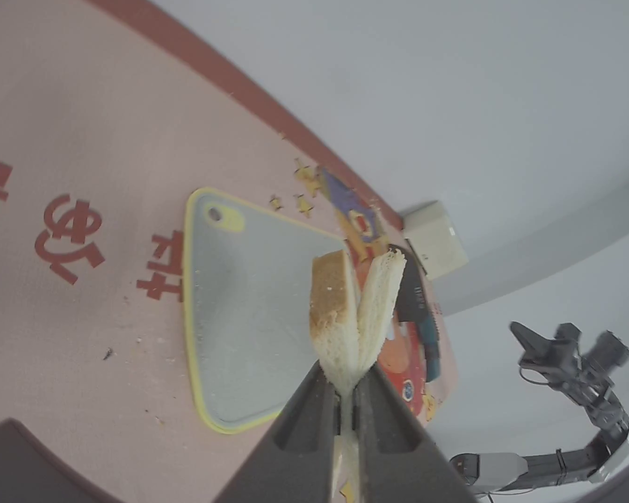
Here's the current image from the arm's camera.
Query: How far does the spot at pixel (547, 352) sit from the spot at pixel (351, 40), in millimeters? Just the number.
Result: 619
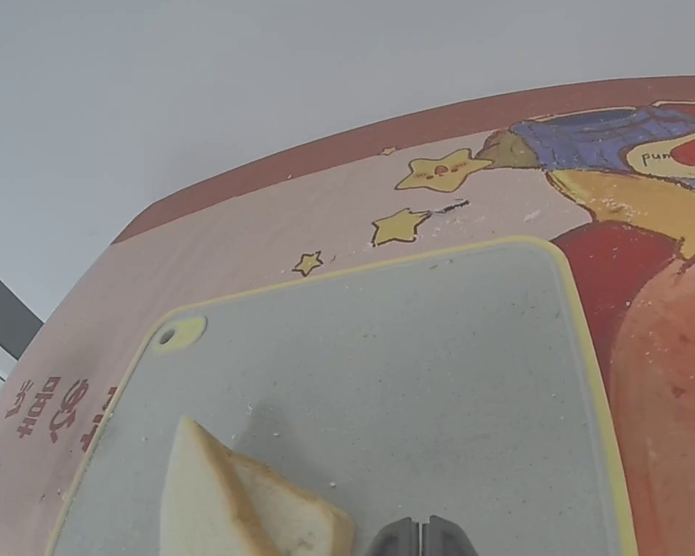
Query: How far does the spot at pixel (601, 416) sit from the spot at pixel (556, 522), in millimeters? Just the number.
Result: 36
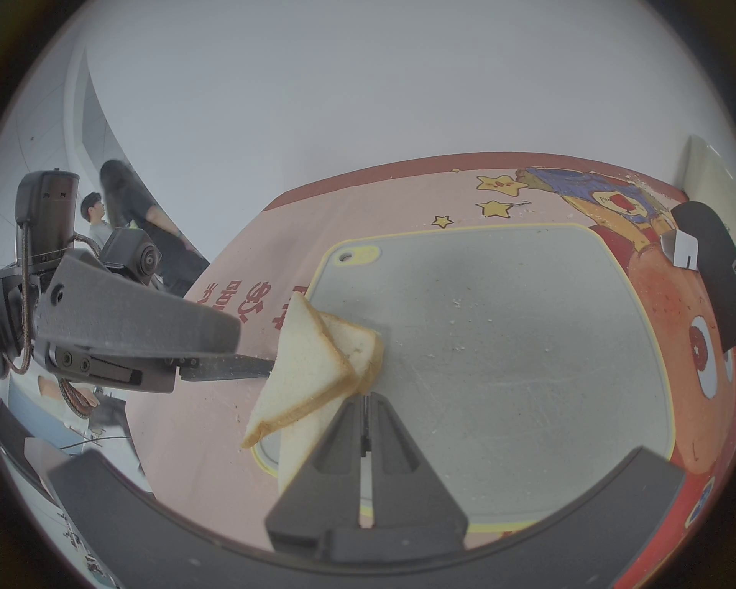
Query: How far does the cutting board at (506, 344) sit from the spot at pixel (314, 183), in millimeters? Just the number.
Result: 498
